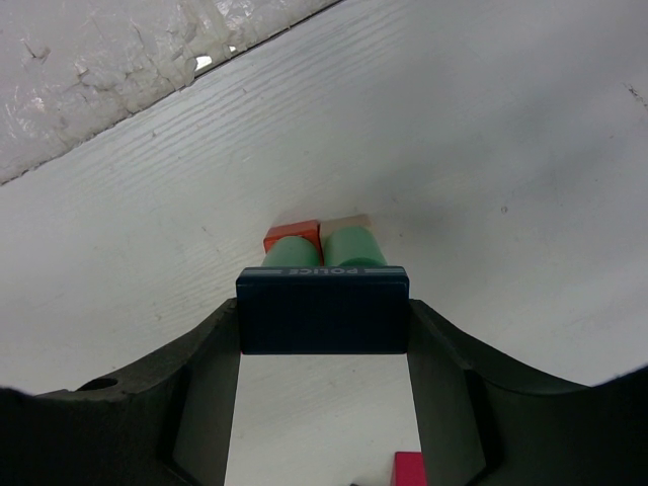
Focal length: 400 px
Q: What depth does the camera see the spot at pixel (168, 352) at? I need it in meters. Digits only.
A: 0.093
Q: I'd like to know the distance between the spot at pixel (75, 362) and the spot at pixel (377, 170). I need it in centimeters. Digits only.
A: 23.5
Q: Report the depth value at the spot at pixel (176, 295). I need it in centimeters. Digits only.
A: 25.3
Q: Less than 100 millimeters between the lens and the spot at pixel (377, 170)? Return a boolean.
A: false
